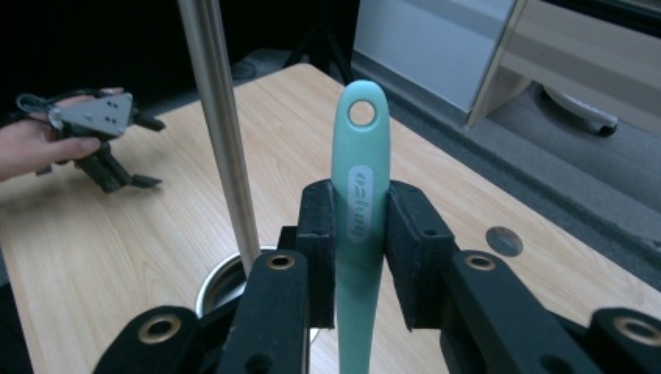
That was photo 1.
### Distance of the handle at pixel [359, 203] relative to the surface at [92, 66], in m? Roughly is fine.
1.57 m

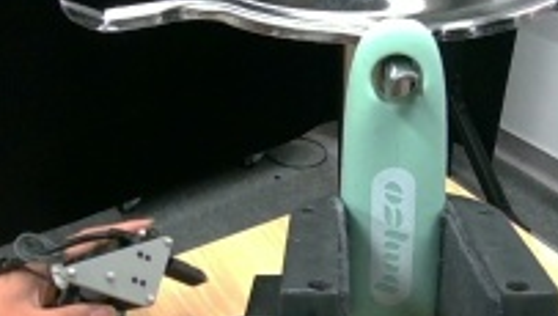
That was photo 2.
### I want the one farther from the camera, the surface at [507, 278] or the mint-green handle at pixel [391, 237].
the mint-green handle at pixel [391, 237]

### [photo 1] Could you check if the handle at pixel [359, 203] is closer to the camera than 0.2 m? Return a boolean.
true

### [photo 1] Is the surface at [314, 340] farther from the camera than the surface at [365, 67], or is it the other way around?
the surface at [365, 67]

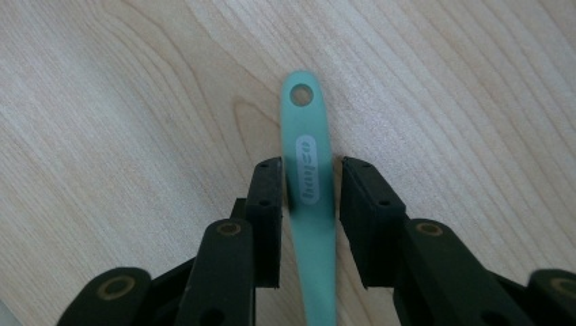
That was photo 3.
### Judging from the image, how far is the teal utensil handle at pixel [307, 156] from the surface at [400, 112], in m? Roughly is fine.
0.04 m

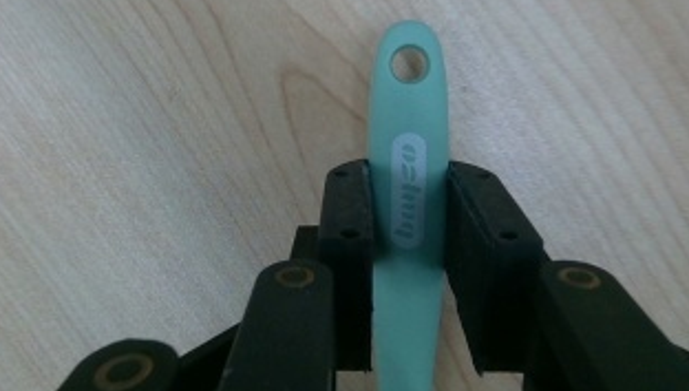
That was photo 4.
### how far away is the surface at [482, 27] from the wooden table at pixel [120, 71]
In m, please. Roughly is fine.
0.08 m

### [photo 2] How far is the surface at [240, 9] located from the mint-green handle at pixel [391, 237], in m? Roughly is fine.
0.05 m

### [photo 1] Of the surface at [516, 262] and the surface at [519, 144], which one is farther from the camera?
the surface at [519, 144]

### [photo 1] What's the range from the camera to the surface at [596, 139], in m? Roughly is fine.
1.60 m

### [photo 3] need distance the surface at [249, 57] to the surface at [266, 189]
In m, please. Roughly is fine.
0.06 m

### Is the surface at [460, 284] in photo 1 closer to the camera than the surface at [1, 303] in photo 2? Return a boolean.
true

